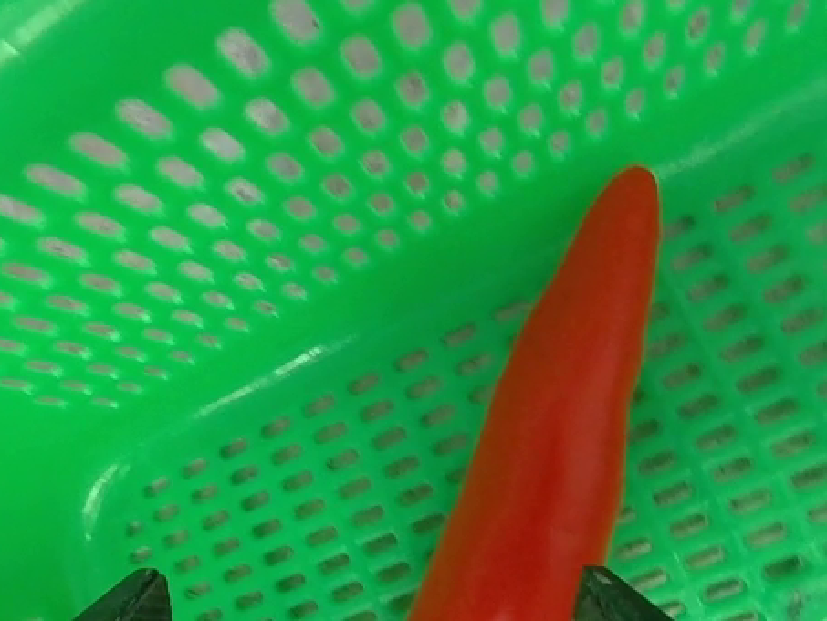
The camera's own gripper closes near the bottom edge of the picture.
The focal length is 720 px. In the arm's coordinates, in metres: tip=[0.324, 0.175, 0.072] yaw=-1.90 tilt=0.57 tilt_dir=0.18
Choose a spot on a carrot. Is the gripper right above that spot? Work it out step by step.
Carrot: pixel (532, 492)
Where the gripper would land: (438, 536)
Gap right in the image: about 0.018 m
Gap up in the image: about 0.010 m
Image right, in the arm's axes = (cos(yaw), sin(yaw)) = (cos(-1.90), sin(-1.90)) = (-0.323, -0.946)
Image up, in the arm's axes = (-sin(yaw), cos(yaw)) = (0.946, -0.323)
Move = gap right * image right + gap up * image up = 0.018 * (-0.323, -0.946) + 0.010 * (0.946, -0.323) = (0.004, -0.020) m
New position = tip + move = (0.324, 0.175) + (0.004, -0.020) = (0.328, 0.155) m
Length of the move = sqrt(0.004^2 + (-0.020)^2) = 0.02040 m
Lined up (within 0.02 m)? 0.02040 >= 0.02, so no
